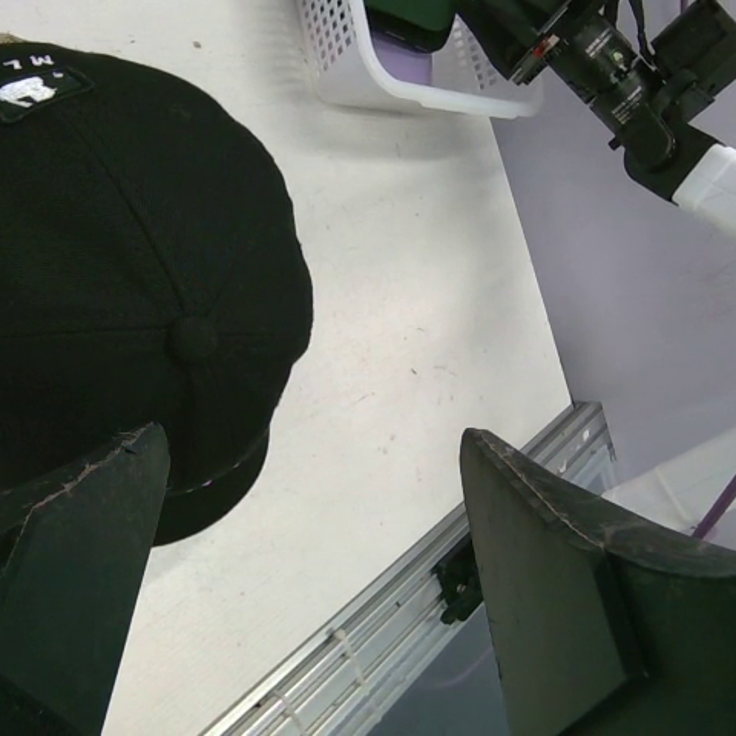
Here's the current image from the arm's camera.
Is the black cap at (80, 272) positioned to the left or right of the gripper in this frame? Left
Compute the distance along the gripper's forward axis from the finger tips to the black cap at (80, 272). Approx. 2.2 in
